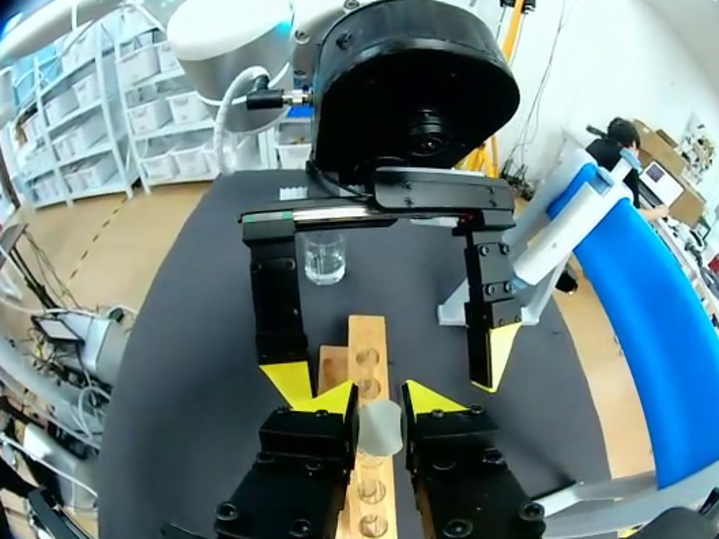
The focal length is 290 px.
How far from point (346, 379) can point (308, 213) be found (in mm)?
233

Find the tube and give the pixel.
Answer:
[380, 429]

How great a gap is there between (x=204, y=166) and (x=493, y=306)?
7.082 ft

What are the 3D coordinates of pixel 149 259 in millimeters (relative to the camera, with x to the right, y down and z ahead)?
(-1308, -77, 1433)

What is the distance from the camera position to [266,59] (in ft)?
0.606

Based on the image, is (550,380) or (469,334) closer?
(469,334)

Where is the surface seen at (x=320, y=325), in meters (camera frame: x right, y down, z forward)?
(-0.051, 0.073, 0.368)

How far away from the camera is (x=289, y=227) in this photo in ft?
0.384

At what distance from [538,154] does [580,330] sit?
1.686 metres

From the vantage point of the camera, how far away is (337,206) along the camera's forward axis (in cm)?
12.6

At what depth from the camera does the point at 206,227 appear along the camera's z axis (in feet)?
1.594

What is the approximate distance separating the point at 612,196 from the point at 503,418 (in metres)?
0.277

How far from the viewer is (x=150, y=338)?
0.326m

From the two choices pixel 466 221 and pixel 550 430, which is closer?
pixel 466 221

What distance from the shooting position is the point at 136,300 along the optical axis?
1.237 metres

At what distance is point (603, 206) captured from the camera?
0.150 m

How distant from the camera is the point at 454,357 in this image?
0.344 m

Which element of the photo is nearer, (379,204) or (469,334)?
(379,204)
